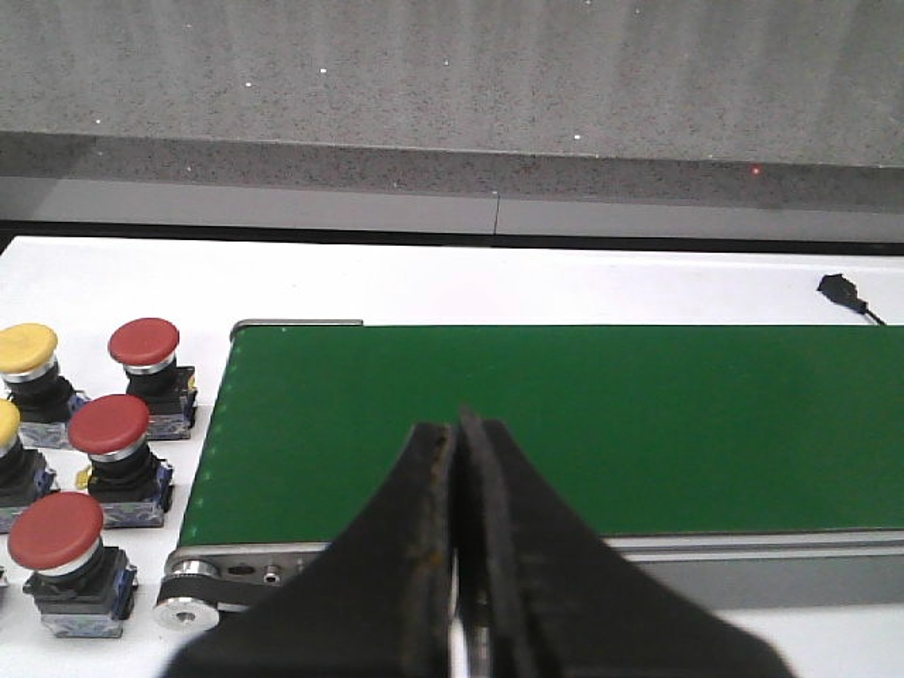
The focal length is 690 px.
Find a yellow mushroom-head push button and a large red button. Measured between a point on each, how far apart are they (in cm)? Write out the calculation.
Yellow mushroom-head push button: at (45, 399), depth ≈ 41.0 cm
Large red button: at (143, 342), depth ≈ 40.1 cm
Difference across the image ≈ 6.9 cm
Depth difference = 41.0 - 40.1 = 0.9 cm
Distance = sqrt(difference across the image^2 + depth difference^2) = sqrt(6.9^2 + 0.9^2) = 7.0 cm
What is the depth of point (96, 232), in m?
0.61
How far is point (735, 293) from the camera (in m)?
0.59
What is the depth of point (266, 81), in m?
0.64
